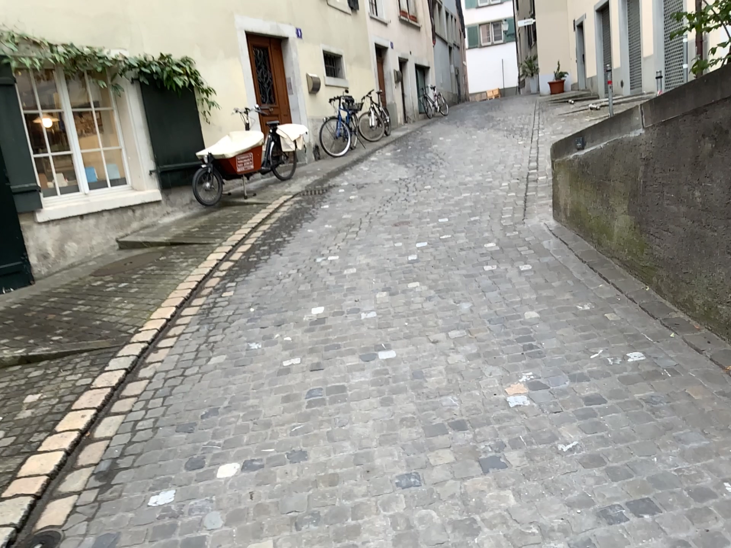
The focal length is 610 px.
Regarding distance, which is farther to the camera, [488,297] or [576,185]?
[576,185]

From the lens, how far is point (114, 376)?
3602 millimetres

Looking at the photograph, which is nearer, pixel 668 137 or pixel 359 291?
pixel 668 137

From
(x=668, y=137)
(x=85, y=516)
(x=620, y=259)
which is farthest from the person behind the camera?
(x=620, y=259)

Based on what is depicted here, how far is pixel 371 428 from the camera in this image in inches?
106

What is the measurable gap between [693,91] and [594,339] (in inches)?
52.8

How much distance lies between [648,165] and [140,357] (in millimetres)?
3270

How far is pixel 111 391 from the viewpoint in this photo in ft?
11.3

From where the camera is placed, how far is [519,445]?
7.89 ft

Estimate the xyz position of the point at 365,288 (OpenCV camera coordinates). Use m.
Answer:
(0.05, 0.10, 4.39)

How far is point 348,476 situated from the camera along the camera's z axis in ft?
7.86

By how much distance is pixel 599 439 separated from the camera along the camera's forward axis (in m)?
2.36

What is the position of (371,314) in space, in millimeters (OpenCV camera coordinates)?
(78, 256, 3934)

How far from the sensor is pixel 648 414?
2.46 metres

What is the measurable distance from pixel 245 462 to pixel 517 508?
115cm

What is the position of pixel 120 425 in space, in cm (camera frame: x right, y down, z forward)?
(-121, 77, 309)

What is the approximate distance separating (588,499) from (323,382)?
4.90 ft

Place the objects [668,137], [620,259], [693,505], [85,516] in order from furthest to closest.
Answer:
[620,259] → [668,137] → [85,516] → [693,505]

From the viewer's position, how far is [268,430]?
2822mm

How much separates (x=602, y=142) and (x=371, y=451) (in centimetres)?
262

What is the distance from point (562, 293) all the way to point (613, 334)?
2.03 feet

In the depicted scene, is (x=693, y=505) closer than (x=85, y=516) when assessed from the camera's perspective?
Yes

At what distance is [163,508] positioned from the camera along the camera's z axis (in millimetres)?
2393
